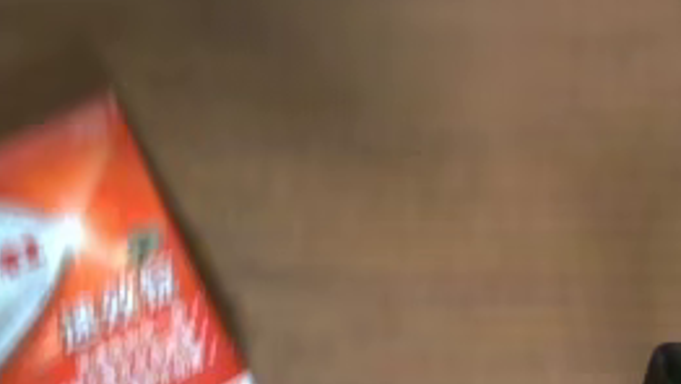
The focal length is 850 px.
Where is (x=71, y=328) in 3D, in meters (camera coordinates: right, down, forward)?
(-0.062, 0.032, 0.193)

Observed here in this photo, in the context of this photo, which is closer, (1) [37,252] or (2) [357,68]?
(1) [37,252]

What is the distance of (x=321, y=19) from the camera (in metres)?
0.26

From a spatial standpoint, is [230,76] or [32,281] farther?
[230,76]

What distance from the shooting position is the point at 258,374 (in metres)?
0.24

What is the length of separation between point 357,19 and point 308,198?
0.06 meters

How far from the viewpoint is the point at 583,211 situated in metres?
0.28

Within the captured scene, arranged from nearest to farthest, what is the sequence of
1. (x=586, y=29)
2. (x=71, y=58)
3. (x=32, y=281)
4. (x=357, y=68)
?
1. (x=32, y=281)
2. (x=71, y=58)
3. (x=357, y=68)
4. (x=586, y=29)

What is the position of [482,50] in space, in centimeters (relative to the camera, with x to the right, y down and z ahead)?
(4.5, -4.6, 27.8)

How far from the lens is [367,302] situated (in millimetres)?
252

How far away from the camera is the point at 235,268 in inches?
9.53

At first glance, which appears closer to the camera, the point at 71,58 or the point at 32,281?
the point at 32,281

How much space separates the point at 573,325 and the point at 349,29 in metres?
0.11

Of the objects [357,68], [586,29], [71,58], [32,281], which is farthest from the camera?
[586,29]

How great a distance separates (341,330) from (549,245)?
72mm

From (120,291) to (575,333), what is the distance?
5.62 inches

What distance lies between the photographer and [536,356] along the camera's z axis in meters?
0.27

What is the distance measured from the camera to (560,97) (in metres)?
0.28

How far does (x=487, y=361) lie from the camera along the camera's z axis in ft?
0.85

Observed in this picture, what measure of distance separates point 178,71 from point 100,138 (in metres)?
0.05

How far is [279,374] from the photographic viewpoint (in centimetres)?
24.1

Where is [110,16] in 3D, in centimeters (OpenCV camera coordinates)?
(-6.9, -5.2, 24.2)

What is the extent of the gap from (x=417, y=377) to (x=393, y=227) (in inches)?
1.69
